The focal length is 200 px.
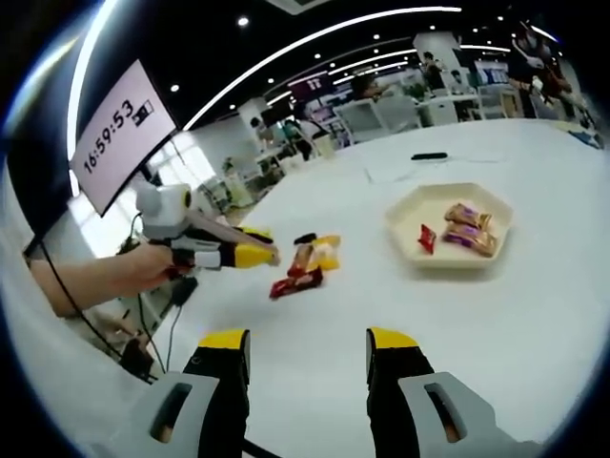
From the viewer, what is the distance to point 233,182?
3579mm

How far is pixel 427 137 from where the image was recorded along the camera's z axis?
0.660 metres

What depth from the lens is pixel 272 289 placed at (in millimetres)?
330

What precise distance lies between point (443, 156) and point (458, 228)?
1.147 feet

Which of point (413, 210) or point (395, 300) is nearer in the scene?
point (395, 300)

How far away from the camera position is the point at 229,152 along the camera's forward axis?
4.645 meters

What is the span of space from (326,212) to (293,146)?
3743 mm

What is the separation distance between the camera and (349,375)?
171mm

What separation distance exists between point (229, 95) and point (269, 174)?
3.042m

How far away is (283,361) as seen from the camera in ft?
0.709

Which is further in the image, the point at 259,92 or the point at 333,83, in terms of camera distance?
the point at 259,92

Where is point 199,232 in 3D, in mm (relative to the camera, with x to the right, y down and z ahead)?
(-148, -6, 246)

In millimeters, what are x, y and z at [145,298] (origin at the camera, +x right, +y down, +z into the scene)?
(-1482, 559, 1326)

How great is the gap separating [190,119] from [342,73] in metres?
4.125

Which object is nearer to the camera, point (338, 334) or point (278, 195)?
point (338, 334)

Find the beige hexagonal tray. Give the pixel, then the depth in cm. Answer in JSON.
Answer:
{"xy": [404, 229], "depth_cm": 30.9}

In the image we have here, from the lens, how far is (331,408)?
0.477ft

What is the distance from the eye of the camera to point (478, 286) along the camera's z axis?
0.560 feet
